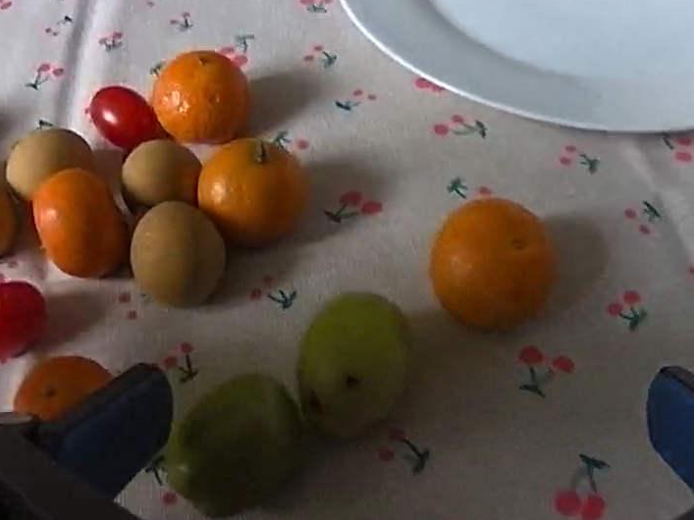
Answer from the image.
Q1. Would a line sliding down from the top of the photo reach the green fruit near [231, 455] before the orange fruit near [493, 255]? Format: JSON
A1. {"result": "no"}

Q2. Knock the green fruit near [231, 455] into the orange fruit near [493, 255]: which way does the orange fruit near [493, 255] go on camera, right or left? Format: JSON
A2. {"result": "right"}

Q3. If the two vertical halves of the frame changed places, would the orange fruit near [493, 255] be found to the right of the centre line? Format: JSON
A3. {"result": "no"}

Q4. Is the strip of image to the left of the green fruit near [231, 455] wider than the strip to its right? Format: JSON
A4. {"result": "no"}

